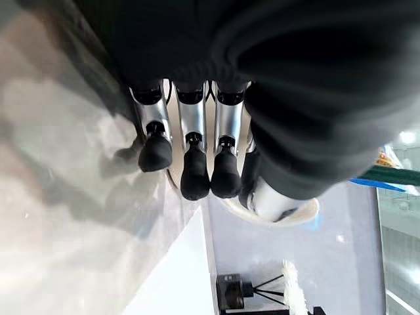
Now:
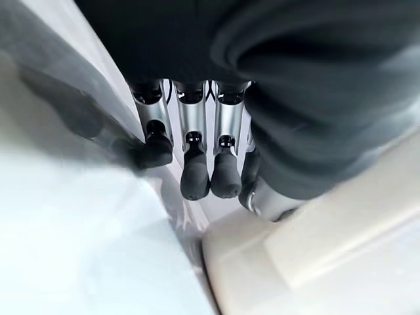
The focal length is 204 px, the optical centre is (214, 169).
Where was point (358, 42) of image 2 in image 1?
on the gripper
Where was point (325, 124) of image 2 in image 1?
on the gripper
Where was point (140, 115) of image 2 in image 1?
on the gripper
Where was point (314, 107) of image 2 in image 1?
on the gripper
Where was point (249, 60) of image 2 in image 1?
on the gripper
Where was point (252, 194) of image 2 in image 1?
on the gripper
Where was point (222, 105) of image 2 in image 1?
on the gripper
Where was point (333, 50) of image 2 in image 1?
on the gripper
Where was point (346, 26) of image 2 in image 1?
on the gripper
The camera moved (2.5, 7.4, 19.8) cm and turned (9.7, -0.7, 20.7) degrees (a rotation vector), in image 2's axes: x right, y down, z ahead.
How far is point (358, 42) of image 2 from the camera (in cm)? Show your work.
Match in image 1: it moves with the camera, so can't triangulate
Depth ≈ 4.3 cm
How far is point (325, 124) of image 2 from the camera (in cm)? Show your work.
Match in image 1: it moves with the camera, so can't triangulate
Depth ≈ 5.5 cm
